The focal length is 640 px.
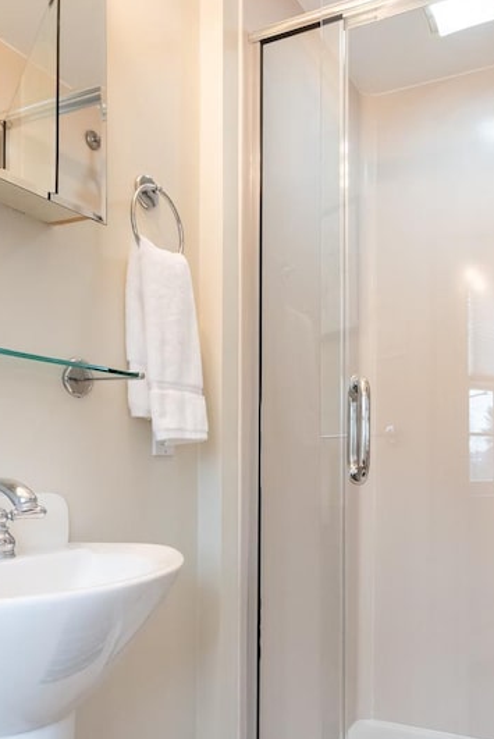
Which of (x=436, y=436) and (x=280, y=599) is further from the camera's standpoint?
(x=436, y=436)

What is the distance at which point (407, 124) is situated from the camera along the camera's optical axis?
2.16 meters

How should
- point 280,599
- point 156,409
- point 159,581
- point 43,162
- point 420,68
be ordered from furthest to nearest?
1. point 420,68
2. point 280,599
3. point 156,409
4. point 43,162
5. point 159,581

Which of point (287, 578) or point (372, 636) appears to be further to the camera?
point (372, 636)

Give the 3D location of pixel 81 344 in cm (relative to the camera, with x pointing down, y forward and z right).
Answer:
(-4, 129, -31)

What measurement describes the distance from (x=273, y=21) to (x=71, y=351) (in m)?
1.20

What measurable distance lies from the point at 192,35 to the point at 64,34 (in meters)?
0.51

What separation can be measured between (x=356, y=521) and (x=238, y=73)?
1.26m

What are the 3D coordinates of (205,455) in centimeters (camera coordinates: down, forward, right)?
(22, 159, -10)

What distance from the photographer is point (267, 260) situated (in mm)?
1759

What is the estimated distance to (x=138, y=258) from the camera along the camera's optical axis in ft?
4.63

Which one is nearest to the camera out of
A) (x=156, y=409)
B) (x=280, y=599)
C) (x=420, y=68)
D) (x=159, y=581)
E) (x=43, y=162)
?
(x=159, y=581)

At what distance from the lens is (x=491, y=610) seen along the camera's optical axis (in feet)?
6.48

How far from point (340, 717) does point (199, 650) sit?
435 mm

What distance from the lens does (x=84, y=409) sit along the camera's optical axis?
1274mm

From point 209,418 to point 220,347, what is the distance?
0.57 feet

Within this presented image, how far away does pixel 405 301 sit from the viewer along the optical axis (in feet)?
7.20

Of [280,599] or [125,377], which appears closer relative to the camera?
[125,377]

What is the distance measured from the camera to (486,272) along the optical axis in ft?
6.93

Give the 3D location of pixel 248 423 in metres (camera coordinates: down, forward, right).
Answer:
(0.15, 1.67, 0.01)

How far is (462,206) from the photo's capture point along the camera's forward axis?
2.13 meters

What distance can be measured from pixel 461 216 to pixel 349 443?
1021mm

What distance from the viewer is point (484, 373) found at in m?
2.09
